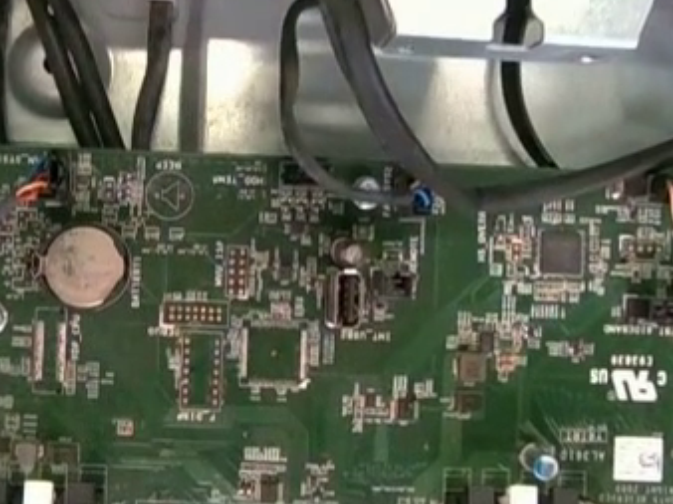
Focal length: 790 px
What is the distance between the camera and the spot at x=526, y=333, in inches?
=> 8.4 in.
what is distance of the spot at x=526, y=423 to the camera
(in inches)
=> 8.4 in.
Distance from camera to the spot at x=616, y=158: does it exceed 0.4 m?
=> No.
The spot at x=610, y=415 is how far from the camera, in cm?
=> 21.7 cm.
